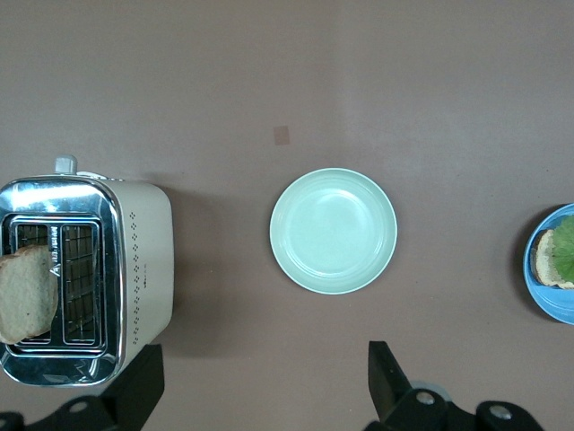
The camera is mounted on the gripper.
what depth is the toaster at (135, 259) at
It's roughly 0.425 metres from the lens.

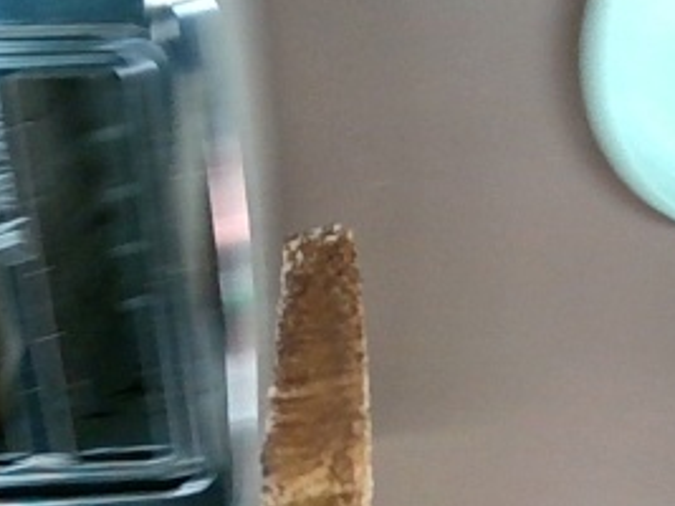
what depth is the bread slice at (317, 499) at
It's roughly 0.132 metres from the lens.

